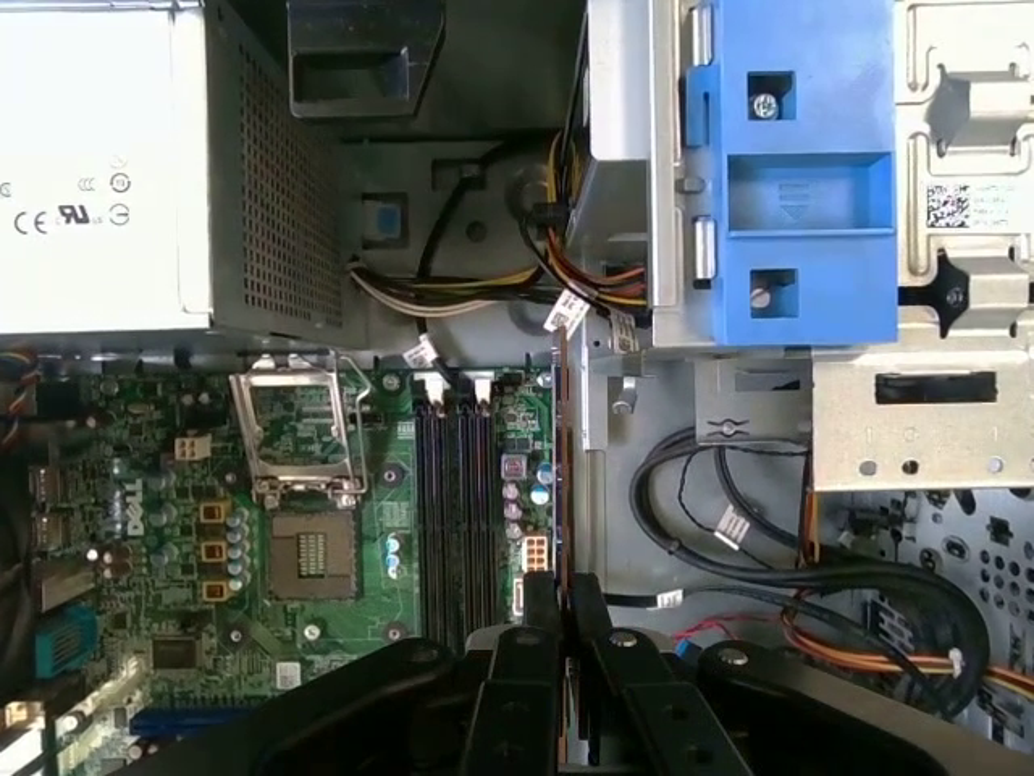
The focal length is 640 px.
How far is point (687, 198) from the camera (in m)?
0.15
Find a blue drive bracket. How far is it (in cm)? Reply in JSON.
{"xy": [792, 104], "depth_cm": 14.0}
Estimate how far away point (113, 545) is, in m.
0.30
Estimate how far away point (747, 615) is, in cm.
30.7
